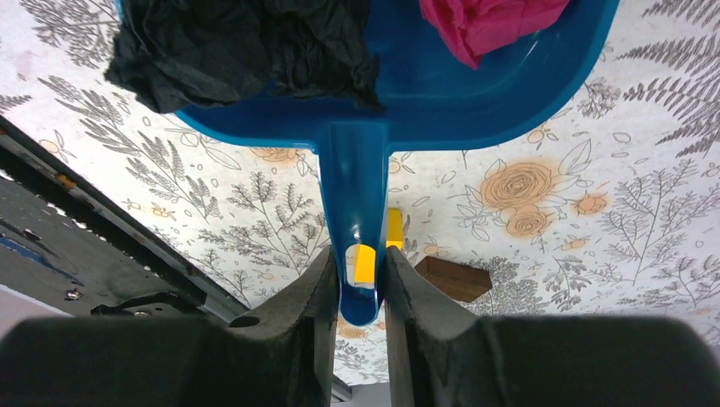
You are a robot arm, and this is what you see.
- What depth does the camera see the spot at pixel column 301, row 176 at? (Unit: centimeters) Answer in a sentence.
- The spot at pixel column 301, row 176 sits about 20.8 cm away.
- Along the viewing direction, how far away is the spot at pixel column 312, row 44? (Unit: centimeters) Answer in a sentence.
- The camera is 8.6 cm from the spot at pixel column 312, row 44.
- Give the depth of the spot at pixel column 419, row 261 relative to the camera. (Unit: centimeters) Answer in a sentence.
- It's roughly 28.0 cm from the lens.
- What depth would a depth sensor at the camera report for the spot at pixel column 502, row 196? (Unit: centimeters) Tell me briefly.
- Roughly 22.5 cm.
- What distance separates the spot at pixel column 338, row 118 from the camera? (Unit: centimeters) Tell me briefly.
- Depth: 10.4 cm.
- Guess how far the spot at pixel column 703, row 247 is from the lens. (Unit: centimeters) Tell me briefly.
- Somewhere near 27.3 cm.
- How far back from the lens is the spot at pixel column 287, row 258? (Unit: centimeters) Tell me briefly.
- Around 27.3 cm.
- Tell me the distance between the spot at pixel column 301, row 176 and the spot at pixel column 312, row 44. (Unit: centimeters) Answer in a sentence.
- They're about 12.6 cm apart.
